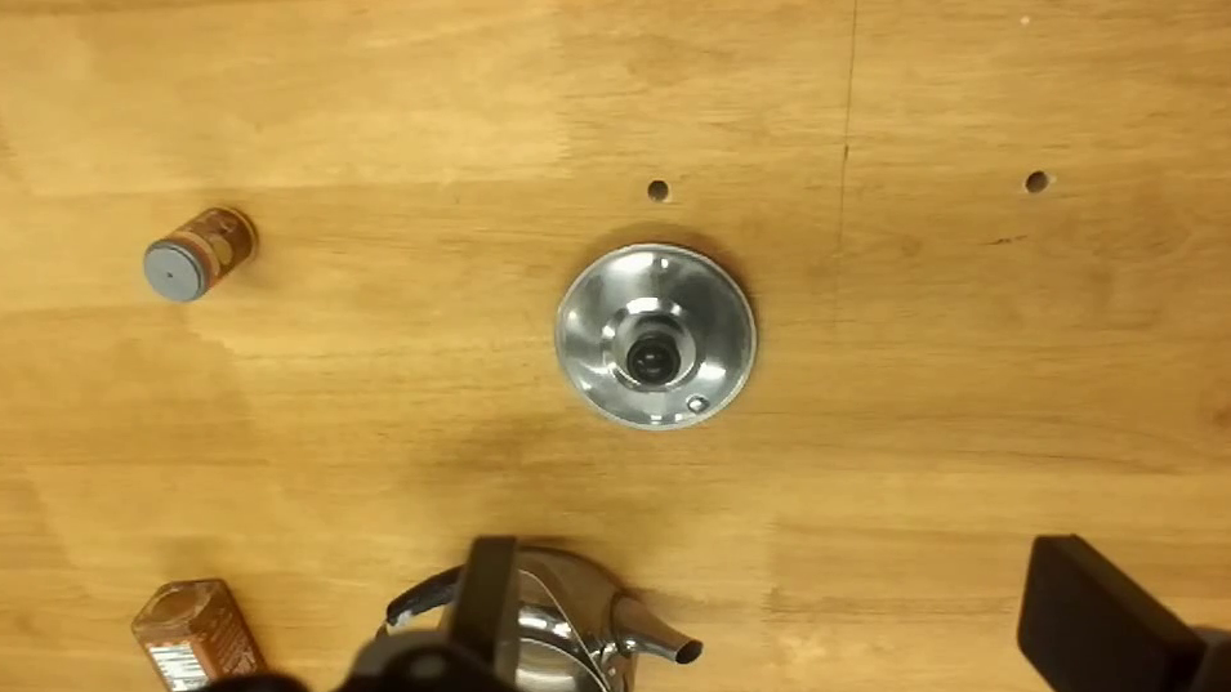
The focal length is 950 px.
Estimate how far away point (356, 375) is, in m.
0.49
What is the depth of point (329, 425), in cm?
50.8
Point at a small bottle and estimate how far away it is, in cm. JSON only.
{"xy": [208, 246], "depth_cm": 41.6}
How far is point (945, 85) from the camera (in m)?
0.38
